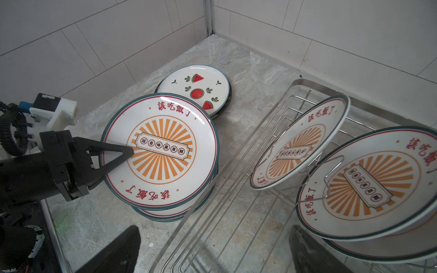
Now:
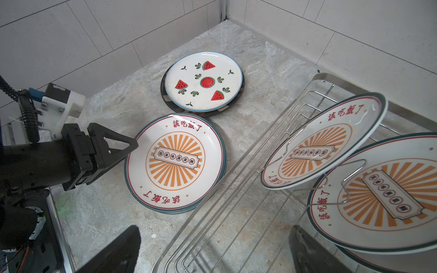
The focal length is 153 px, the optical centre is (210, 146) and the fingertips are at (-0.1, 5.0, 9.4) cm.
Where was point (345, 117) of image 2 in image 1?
[321, 117]
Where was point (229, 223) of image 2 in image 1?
[224, 226]
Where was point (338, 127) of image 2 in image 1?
[315, 127]
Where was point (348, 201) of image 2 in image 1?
[331, 195]
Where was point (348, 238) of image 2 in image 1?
[331, 230]
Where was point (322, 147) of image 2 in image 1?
[302, 147]
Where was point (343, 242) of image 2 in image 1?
[327, 234]
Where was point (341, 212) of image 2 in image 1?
[326, 206]
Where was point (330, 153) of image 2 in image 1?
[308, 151]
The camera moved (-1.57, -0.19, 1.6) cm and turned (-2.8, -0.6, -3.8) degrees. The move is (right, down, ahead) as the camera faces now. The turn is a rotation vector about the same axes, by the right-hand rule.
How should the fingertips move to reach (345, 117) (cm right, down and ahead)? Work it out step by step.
Match in image 1: (321, 117)
Lens distortion: small
Corrected for the turn = (321, 117) rotated by (2.8, 0.6, 3.8) degrees = (326, 117)
Disparity in x = 326 - 345 = -19 px
Pixels from centre = 326 - 210 = 116 px
Depth = (focal length × move right - pixels from centre × move ahead) / disparity = (153 × (-1.57) - 116 × 1.6) / (-19) = (-240.21 - 185.6) / (-19) = -425.81 / (-19) = 22.4 cm
Right of the camera ≈ 19.7 cm
Down from the camera ≈ -4.1 cm
From the fingertips = (right, down, depth) - fingertips = (19.7, -4.1, 22.4) - (-0.1, 5.0, 9.4) = (19.8, -9.1, 13.0) cm
Between the fingers? no
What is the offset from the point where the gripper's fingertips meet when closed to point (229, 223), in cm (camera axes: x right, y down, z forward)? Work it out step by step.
Match in image 1: (224, 226)
Lens distortion: small
Corrected for the turn = (224, 226) rotated by (2.8, 0.6, 3.8) degrees = (220, 218)
Disparity in x = 220 - 229 = -9 px, too small to triangulate
Depth ≈ 27.9 cm
Right of the camera ≈ 3.5 cm
Down from the camera ≈ 13.0 cm
From the fingertips = (right, down, depth) - fingertips = (3.5, 13.0, 27.9) - (-0.1, 5.0, 9.4) = (3.6, 8.0, 18.5) cm
Between the fingers? no
